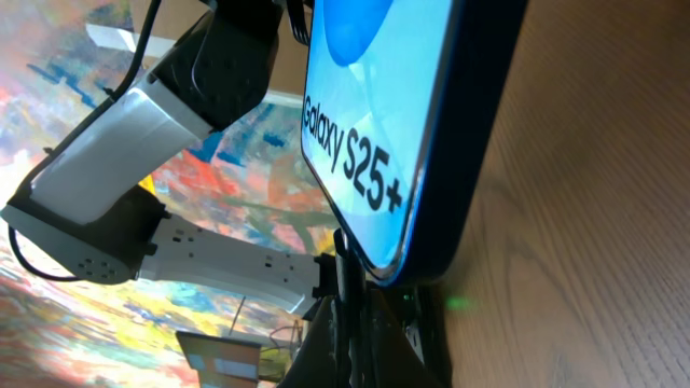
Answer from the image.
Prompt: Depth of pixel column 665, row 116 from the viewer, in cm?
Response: 21.3 cm

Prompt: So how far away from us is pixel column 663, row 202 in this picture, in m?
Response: 0.207 m

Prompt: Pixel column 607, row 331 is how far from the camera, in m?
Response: 0.228 m

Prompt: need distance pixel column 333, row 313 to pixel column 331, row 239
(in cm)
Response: 121.7 cm

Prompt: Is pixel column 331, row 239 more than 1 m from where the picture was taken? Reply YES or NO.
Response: YES

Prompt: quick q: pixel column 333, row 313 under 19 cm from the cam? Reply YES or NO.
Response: YES

